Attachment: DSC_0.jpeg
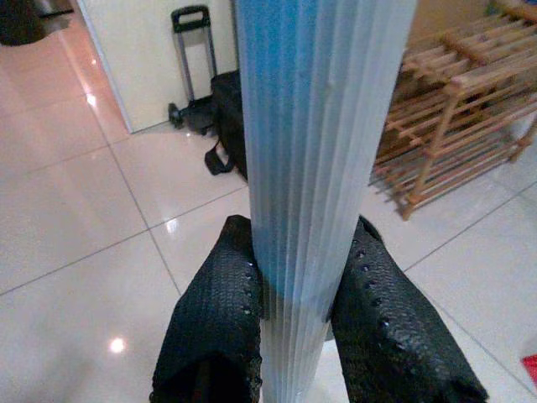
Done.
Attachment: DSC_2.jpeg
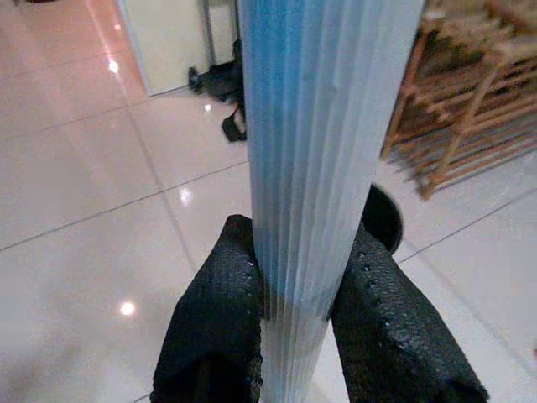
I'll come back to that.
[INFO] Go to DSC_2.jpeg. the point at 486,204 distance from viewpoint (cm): 94.0
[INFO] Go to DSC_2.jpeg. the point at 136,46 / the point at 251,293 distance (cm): 136.2
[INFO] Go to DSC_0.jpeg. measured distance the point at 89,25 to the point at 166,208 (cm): 65.0
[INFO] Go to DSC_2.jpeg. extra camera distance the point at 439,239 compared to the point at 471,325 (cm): 13.9
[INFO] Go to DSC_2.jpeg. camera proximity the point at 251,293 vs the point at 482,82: point at 251,293
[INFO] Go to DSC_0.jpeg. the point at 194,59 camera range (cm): 130.8
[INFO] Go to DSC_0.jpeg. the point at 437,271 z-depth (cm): 87.8
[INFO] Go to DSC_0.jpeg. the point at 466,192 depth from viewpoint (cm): 105.3
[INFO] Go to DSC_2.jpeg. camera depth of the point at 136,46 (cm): 121.0
